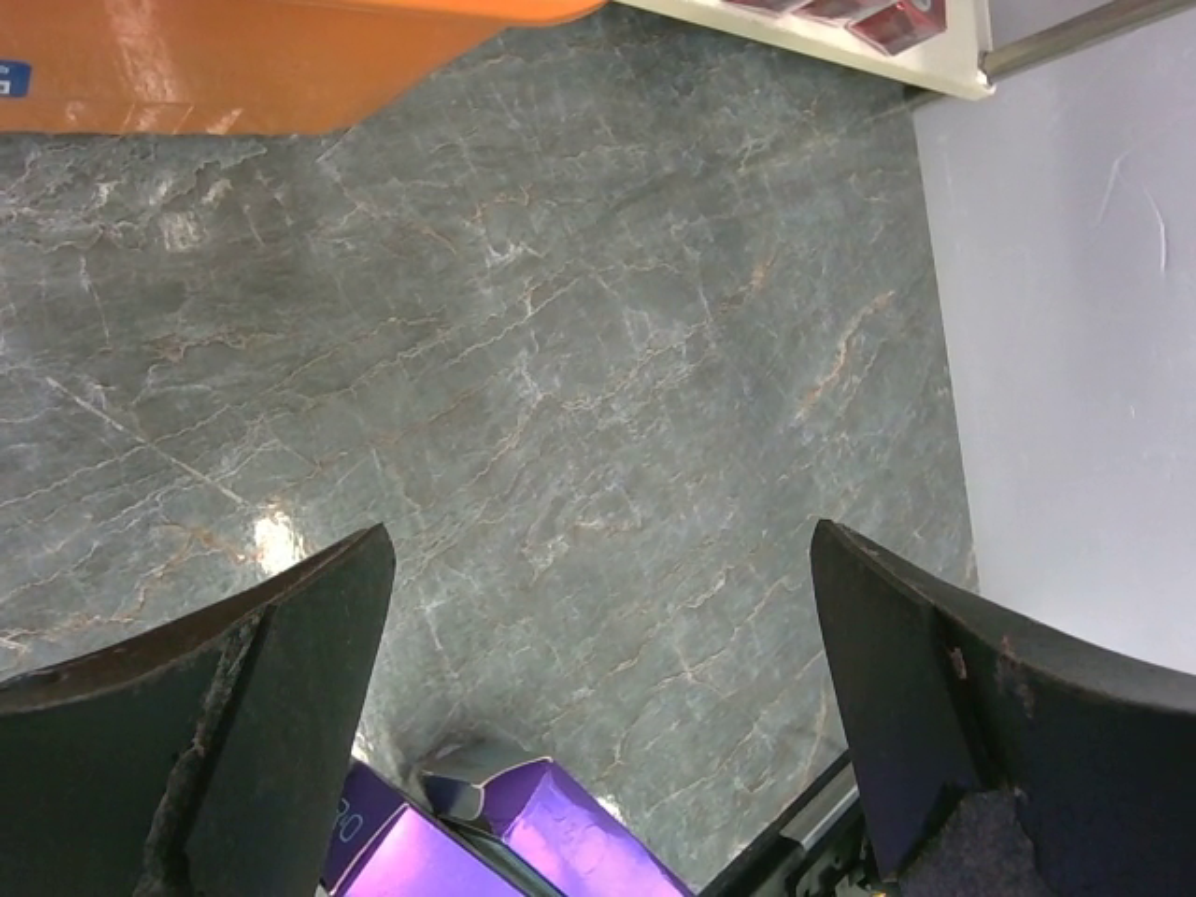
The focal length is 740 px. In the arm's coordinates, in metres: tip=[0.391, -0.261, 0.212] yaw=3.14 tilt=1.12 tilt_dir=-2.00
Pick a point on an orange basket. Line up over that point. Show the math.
Orange basket: pixel (94, 66)
Going straight down, the gripper lands at: (295, 527)
Offset right in the image ≈ -0.081 m
Offset up in the image ≈ 0.120 m
Image right, in the arm's axes = (cos(yaw), sin(yaw)) = (cos(3.14), sin(3.14)) = (-1.000, 0.002)
Image up, in the arm's axes = (-sin(yaw), cos(yaw)) = (-0.002, -1.000)
Move = offset right × image right + offset up × image up = -0.081 × (-1.000, 0.002) + 0.120 × (-0.002, -1.000) = (0.081, -0.120) m
Target = tip + move = (0.391, -0.261) + (0.081, -0.120) = (0.472, -0.381) m
Length of the move = √(0.081² + (-0.120)²) = 0.145 m
Already lined up (within 0.02 m)? 0.145 ≥ 0.02, so no
